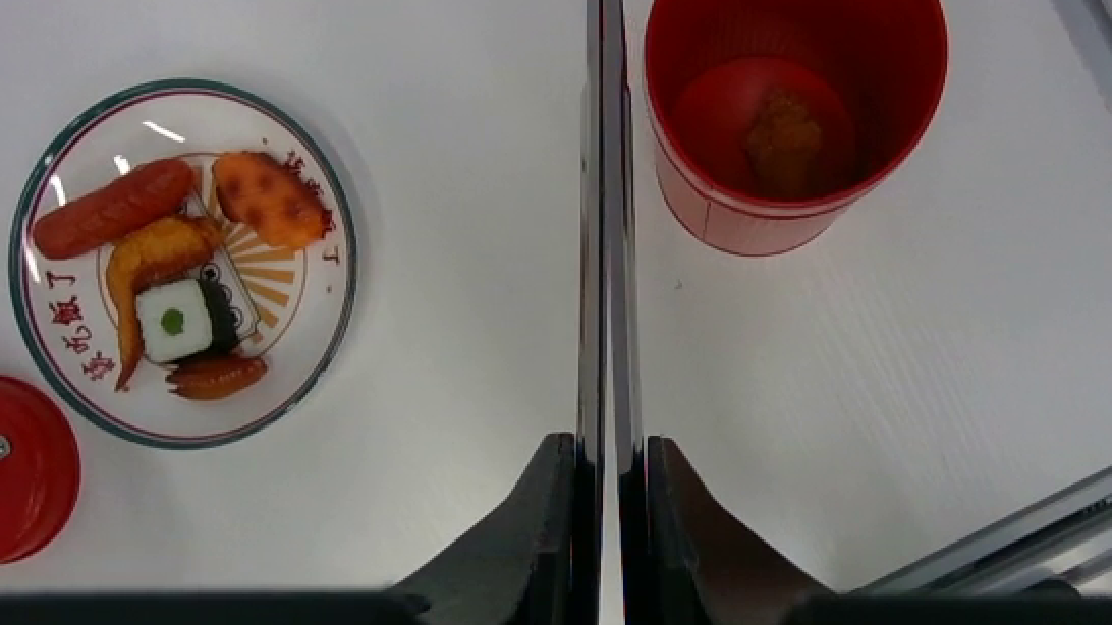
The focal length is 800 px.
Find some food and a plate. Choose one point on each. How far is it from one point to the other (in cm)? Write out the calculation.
Food: at (147, 192), depth ≈ 41.7 cm
Plate: at (292, 294), depth ≈ 43.9 cm
Offset across the image ≈ 8.6 cm
Depth offset = 43.9 − 41.7 = 2.2 cm
Distance = √(offset across the image² + depth offset²) = √(8.6² + 2.2²) = 8.9 cm
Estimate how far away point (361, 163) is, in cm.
43.9
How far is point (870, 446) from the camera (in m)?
0.42
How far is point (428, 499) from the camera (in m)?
0.44
